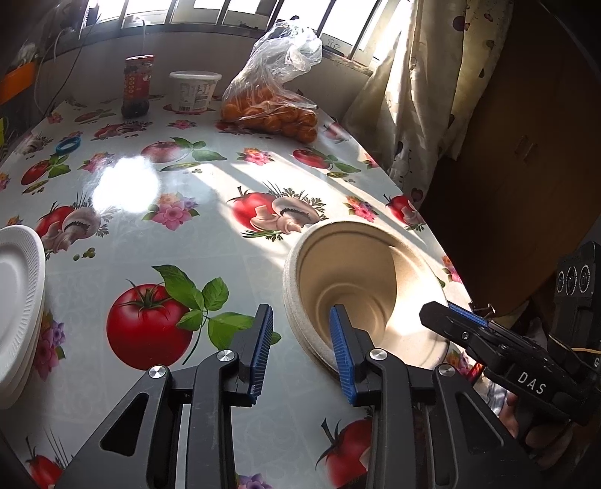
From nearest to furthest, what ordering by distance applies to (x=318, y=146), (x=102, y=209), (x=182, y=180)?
(x=102, y=209), (x=182, y=180), (x=318, y=146)

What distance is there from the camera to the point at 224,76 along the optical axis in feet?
1.533

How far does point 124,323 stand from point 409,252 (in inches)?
9.01

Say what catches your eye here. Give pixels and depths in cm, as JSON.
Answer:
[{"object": "beige fibre bowls", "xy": [349, 278], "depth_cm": 18.4}]

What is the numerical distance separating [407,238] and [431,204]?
75.2 centimetres

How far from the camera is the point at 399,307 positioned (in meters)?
0.176

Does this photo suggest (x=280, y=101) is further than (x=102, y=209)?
Yes

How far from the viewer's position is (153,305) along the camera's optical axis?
144mm

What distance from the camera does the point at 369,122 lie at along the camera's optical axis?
25.83 inches

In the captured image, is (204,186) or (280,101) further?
(280,101)

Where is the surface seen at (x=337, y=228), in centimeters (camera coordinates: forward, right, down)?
(17.0, 2.8, -1.8)

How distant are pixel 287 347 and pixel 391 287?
97 millimetres

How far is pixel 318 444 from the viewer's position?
4.55 inches

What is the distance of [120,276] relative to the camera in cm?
14.6

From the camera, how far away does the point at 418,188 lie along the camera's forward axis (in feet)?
1.936

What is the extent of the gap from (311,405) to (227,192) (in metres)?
0.231

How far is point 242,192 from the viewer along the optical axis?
0.261 meters

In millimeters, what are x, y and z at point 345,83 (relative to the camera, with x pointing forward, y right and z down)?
(597, 152, -553)
